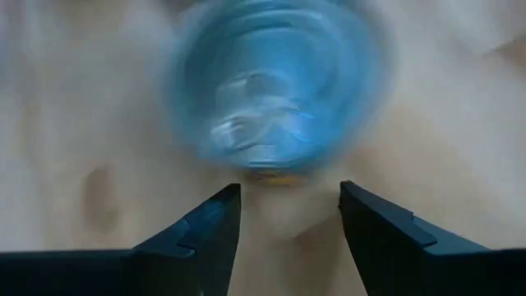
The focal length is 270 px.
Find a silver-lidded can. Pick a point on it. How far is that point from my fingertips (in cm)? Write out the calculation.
Where the fingertips would meet: at (294, 194), depth ≈ 10.9 cm
Silver-lidded can: at (275, 91), depth ≈ 12.6 cm
Forward = object depth − fingertip depth = 12.6 − 10.9 = 1.7 cm
Right of the fingertips ≈ -0.7 cm
Down from the fingertips ≈ -4.6 cm
Straight-line distance = √(forward² + right² + down²) = √(1.7² + (-0.7)² + (-4.6)²) = 5.0 cm
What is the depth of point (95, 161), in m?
0.137
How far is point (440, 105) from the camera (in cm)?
11.8
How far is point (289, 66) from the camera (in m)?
0.130
